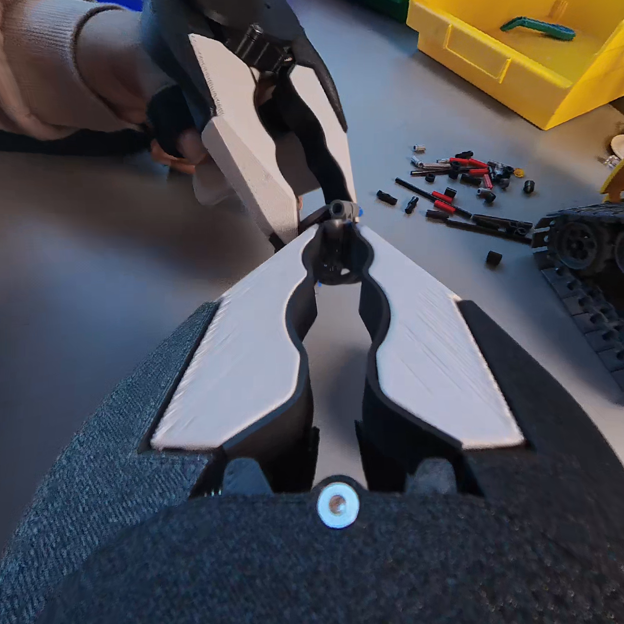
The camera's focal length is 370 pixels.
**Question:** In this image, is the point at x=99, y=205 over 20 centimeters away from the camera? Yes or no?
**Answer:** Yes

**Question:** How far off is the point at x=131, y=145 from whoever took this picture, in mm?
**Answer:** Around 285 millimeters.

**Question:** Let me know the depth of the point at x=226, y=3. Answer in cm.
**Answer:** Somewhere near 15.6 centimeters.

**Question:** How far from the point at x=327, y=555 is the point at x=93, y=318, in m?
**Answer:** My estimate is 0.204 meters.

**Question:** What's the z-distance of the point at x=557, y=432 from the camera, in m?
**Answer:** The depth is 0.065 meters.

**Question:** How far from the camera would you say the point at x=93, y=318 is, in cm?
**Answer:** Depth: 21.5 centimeters.

